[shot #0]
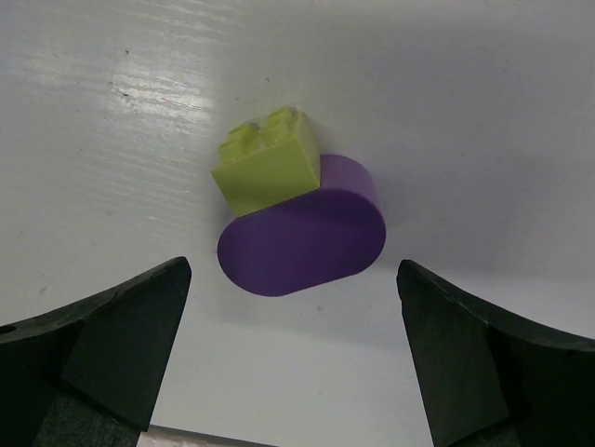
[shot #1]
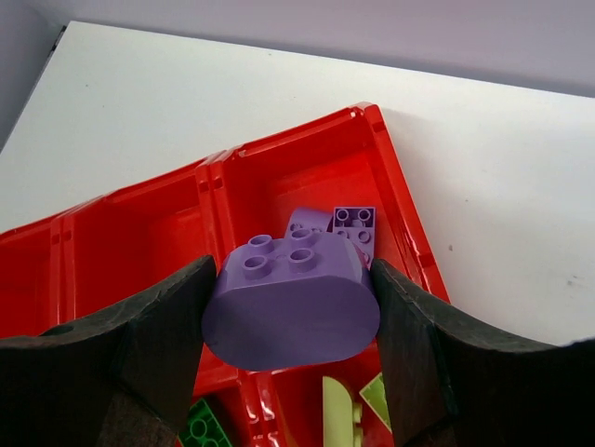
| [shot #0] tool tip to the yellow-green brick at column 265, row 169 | 4.7 cm |
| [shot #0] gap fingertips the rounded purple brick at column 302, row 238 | 2.3 cm |
